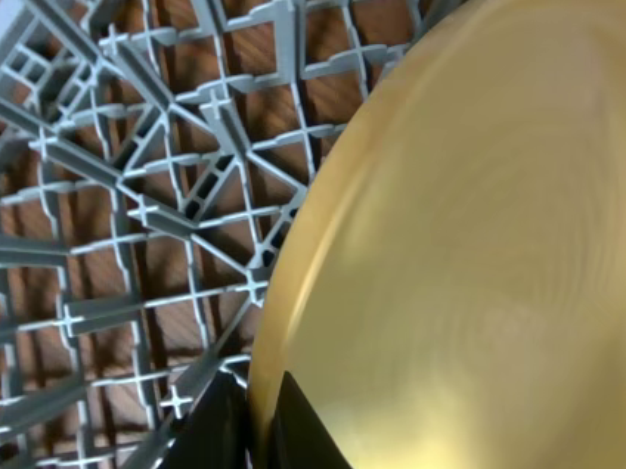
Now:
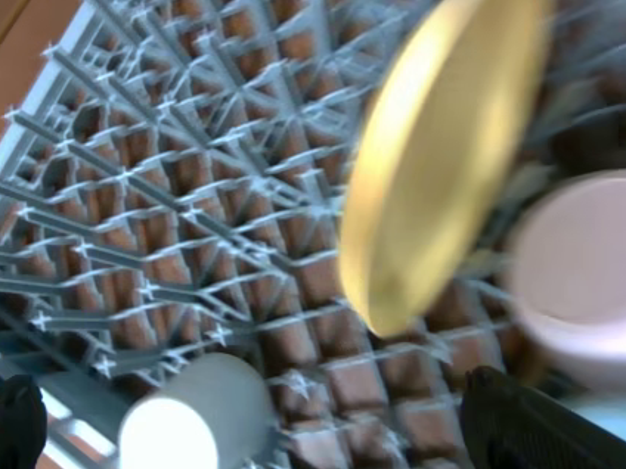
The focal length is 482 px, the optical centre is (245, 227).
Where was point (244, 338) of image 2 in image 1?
out of view
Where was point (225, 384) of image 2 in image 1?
out of view
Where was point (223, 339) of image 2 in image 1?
out of view
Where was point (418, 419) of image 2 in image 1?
out of view
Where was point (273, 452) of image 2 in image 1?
out of view
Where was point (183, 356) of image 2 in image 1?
out of view
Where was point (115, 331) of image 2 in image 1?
out of view
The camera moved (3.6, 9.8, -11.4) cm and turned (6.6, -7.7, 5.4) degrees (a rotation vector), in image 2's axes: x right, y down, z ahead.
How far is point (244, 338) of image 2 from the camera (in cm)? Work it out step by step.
Match in image 1: out of view, so can't triangulate
Depth ≈ 34.4 cm
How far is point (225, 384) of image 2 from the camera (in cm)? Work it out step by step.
Match in image 1: out of view, so can't triangulate
Depth ≈ 29.2 cm
